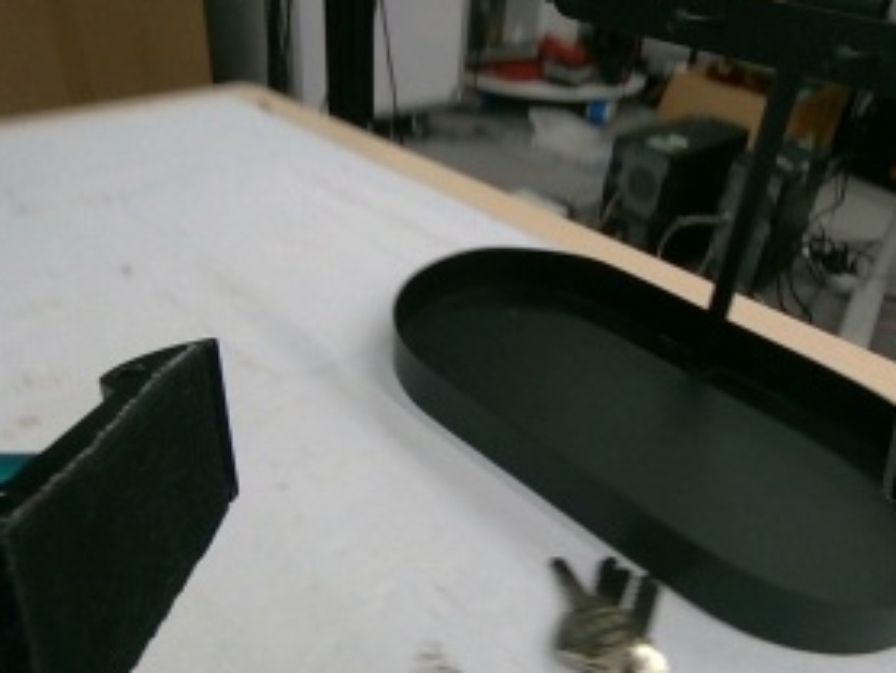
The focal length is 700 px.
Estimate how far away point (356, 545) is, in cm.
28.2
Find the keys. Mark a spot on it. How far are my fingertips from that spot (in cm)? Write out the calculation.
Where the fingertips would meet: at (537, 378), depth ~ 11.2 cm
Keys: at (607, 626), depth ~ 25.1 cm
Forward = object depth - fingertip depth = 25.1 - 11.2 = 13.9 cm
Right of the fingertips ~ 3.6 cm
Down from the fingertips ~ 9.7 cm
Distance = sqrt(forward**2 + right**2 + down**2) = sqrt(13.9**2 + 3.6**2 + 9.7**2) = 17.3 cm
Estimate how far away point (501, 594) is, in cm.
26.9
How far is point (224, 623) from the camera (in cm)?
24.9
